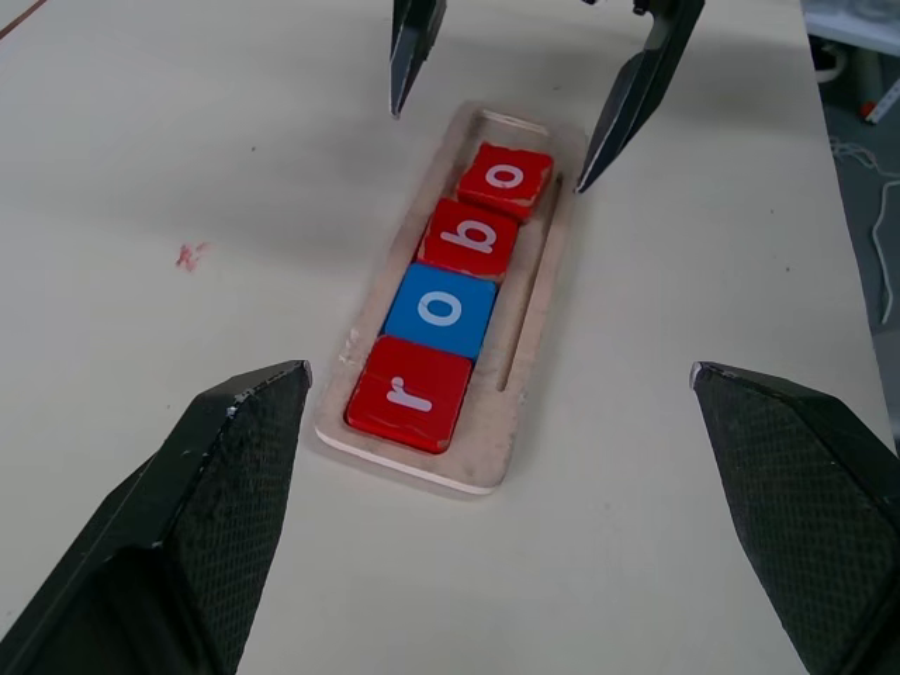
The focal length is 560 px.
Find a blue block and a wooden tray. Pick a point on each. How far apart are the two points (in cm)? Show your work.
Blue block: pixel (442, 308), depth ≈ 18.7 cm
Wooden tray: pixel (473, 464), depth ≈ 16.6 cm
Gap across the image ≈ 4.9 cm
Depth gap = 18.7 - 16.6 = 2.1 cm
Total distance = sqrt(gap across the image^2 + depth gap^2) = sqrt(4.9^2 + 2.1^2) = 5.3 cm
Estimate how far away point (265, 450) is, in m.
0.082
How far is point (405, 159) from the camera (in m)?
0.230
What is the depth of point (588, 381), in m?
0.188
